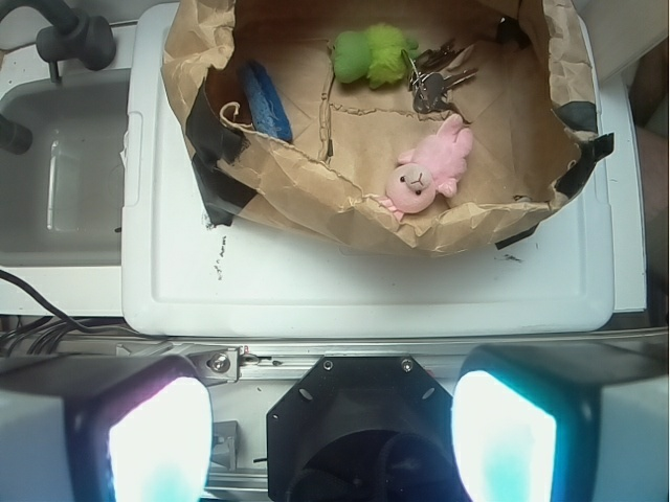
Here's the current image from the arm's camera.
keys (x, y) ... (433, 80)
